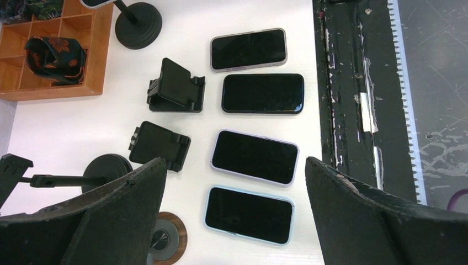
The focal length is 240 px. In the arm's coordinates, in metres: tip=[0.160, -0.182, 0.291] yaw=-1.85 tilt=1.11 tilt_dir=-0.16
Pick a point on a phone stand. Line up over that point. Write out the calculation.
Phone stand: at (176, 91)
Spot straight below the gripper: (275, 177)
Offset right in the image ~ -0.161 m
Offset up in the image ~ 0.148 m
Image right, in the arm's axes = (cos(yaw), sin(yaw)) = (cos(-1.85), sin(-1.85)) = (-0.276, -0.961)
Image up, in the arm's axes = (-sin(yaw), cos(yaw)) = (0.961, -0.276)
Move = offset right * image right + offset up * image up = -0.161 * (-0.276, -0.961) + 0.148 * (0.961, -0.276) = (0.187, 0.114) m
Target = tip + move = (0.160, -0.182) + (0.187, 0.114) = (0.347, -0.068) m
Length of the move = sqrt(0.187**2 + 0.114**2) = 0.219 m
Already lined up (within 0.02 m)? 0.219 >= 0.02, so no
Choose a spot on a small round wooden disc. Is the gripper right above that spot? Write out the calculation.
Small round wooden disc: at (166, 215)
Spot straight below the gripper: (275, 177)
Offset right in the image ~ -0.204 m
Offset up in the image ~ -0.067 m
Image right, in the arm's axes = (cos(yaw), sin(yaw)) = (cos(-1.85), sin(-1.85)) = (-0.276, -0.961)
Image up, in the arm's axes = (-sin(yaw), cos(yaw)) = (0.961, -0.276)
Move = offset right * image right + offset up * image up = -0.204 * (-0.276, -0.961) + (-0.067) * (0.961, -0.276) = (-0.008, 0.215) m
Target = tip + move = (0.160, -0.182) + (-0.008, 0.215) = (0.152, 0.033) m
Length of the move = sqrt((-0.008)**2 + 0.215**2) = 0.215 m
Lined up (within 0.02 m)? 0.215 >= 0.02, so no
